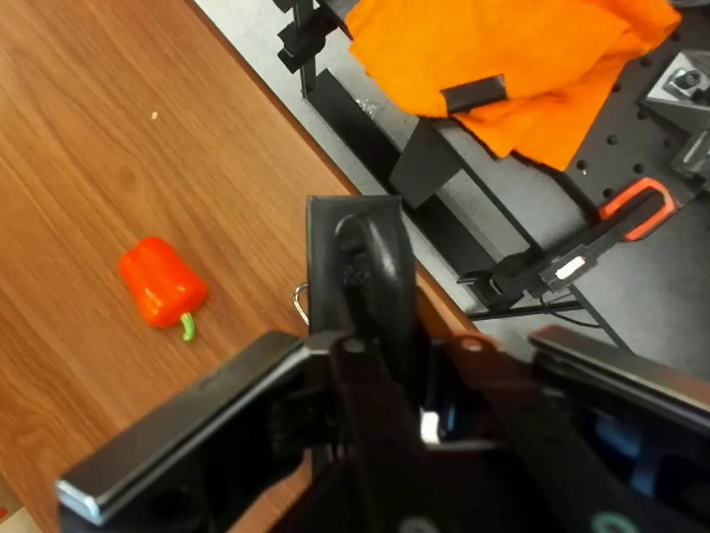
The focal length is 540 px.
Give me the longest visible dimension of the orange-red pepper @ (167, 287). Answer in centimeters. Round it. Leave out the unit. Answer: 7
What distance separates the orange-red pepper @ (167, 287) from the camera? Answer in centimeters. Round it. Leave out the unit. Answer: 36
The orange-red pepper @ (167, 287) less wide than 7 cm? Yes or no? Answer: yes
